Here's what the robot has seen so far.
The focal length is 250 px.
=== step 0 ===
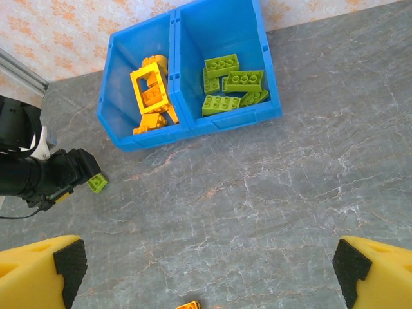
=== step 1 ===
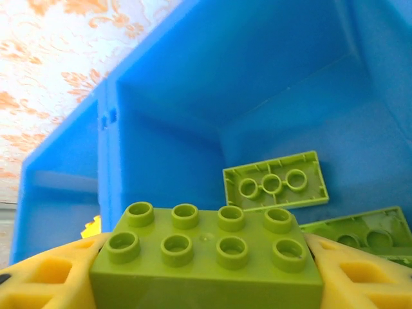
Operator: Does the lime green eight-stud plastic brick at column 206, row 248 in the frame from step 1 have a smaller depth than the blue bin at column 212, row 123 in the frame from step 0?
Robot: yes
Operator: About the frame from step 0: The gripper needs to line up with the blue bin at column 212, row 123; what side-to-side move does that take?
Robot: right 0.6 centimeters
